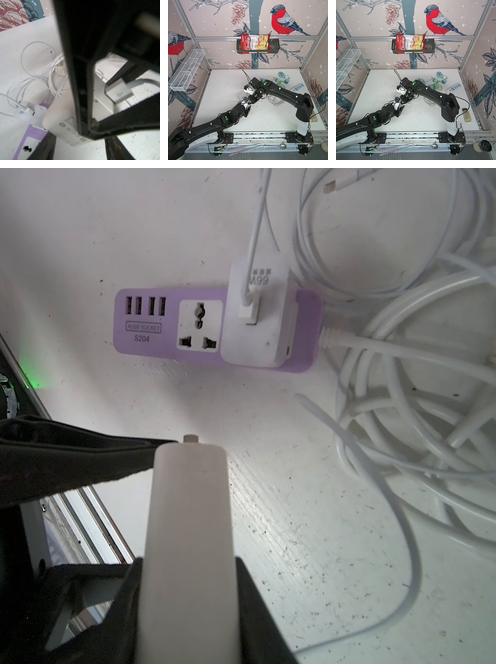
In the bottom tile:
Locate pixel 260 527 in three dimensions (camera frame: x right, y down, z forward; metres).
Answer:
(0.008, 0.088, 0.242)

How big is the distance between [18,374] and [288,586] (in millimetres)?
354

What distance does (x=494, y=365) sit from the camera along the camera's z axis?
0.632 ft

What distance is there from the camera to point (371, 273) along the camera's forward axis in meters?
0.202

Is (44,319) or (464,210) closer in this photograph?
(464,210)

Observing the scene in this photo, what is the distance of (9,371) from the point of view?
280 millimetres

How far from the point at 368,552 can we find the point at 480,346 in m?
0.143

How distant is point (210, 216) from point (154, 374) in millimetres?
128

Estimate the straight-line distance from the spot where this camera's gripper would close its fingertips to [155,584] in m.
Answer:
0.027

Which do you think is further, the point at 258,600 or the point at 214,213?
the point at 214,213

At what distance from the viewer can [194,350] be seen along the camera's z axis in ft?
0.663

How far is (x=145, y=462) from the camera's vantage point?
97 mm

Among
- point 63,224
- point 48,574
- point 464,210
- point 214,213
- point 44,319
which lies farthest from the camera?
point 44,319

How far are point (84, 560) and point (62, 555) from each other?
1.36 inches

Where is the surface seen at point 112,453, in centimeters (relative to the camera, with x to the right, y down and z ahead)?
(-4.7, 1.2, 9.0)

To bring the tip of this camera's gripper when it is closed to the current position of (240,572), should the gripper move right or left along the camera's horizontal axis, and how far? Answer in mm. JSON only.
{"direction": "right", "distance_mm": 19}

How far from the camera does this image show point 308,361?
18.7 cm

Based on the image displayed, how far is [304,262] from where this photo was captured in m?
0.209

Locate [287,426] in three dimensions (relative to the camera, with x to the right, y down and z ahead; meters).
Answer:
(0.028, 0.008, 0.227)

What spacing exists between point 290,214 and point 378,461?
0.568 ft

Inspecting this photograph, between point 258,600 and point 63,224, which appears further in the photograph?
point 63,224

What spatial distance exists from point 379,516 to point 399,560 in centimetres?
3.0

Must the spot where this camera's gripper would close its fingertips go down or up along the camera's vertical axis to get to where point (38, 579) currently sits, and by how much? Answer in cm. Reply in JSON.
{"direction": "down", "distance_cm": 2.3}

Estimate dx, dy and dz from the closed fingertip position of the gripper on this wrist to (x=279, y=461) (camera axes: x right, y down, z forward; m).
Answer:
(0.044, -0.016, 0.139)

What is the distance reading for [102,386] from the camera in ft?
0.851

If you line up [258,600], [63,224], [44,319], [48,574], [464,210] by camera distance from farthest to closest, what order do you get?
[44,319] → [63,224] → [464,210] → [48,574] → [258,600]

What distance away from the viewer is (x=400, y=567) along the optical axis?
0.224 m
